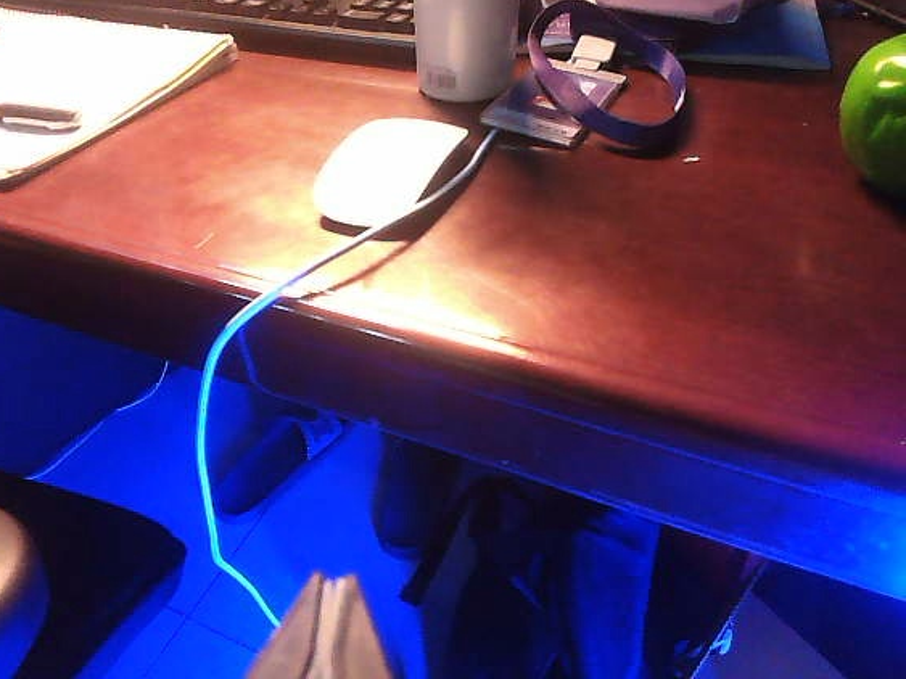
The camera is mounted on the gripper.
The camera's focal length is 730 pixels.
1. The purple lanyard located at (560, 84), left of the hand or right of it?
The purple lanyard located at (560, 84)? right.
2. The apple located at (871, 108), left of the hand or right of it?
The apple located at (871, 108)? right.
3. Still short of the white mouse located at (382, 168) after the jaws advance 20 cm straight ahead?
Yes
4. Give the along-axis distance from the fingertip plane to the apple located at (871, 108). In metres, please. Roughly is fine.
0.27 m in the pointing direction.
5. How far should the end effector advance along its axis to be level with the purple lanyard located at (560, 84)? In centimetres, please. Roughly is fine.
39 cm ahead.
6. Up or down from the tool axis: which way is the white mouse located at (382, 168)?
The gripper should go down.
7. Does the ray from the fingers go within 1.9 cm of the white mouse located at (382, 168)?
No
